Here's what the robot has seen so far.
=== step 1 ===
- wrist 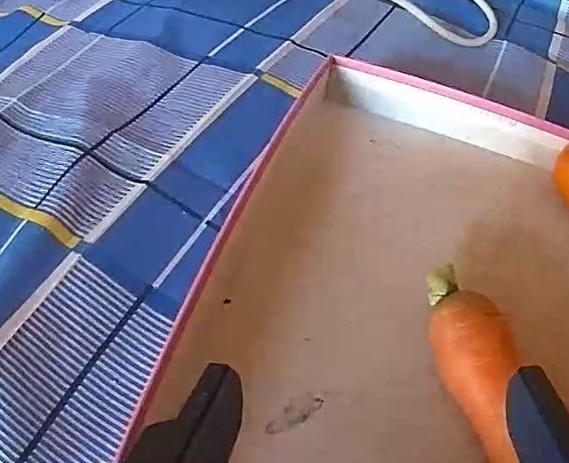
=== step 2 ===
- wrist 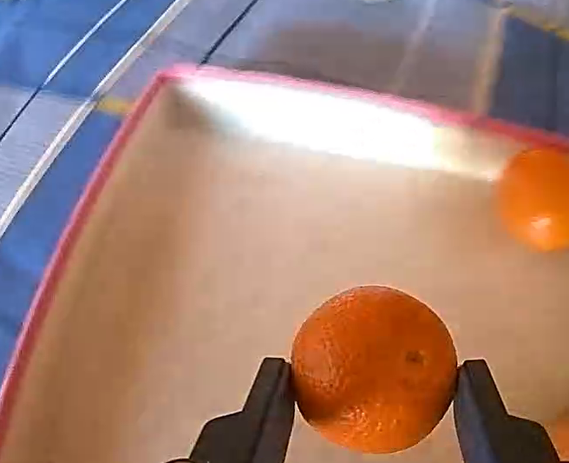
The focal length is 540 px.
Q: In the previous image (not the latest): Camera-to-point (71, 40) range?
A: 356 mm
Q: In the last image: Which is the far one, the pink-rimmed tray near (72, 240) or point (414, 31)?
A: point (414, 31)
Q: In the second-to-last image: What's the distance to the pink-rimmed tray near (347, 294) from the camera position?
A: 222 mm
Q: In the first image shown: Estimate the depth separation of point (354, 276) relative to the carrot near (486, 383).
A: 52 mm
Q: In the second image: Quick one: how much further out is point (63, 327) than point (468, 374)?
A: 56 mm
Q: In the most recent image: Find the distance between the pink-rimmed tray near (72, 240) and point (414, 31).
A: 202 mm
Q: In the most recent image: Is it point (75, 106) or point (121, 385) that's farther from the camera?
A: point (75, 106)
